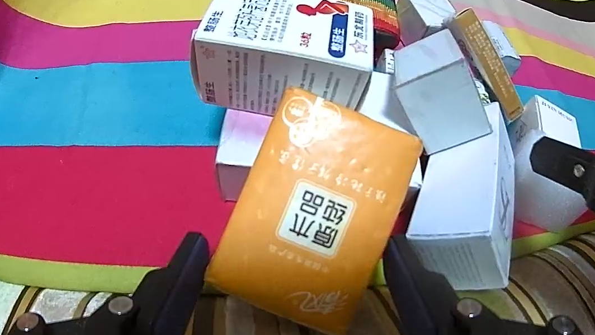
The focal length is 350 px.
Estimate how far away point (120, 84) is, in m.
0.192
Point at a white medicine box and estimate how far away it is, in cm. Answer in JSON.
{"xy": [286, 51], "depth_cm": 11.9}
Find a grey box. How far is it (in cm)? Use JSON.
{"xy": [443, 95], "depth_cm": 13.7}
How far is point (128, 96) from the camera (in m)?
0.188
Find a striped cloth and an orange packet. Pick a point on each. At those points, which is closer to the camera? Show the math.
Striped cloth: pixel (79, 112), depth ~ 17.7 cm
Orange packet: pixel (320, 213), depth ~ 10.8 cm
Compare the depths: 10.8 < 17.7
Closer to the camera: orange packet
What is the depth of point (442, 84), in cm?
13.4
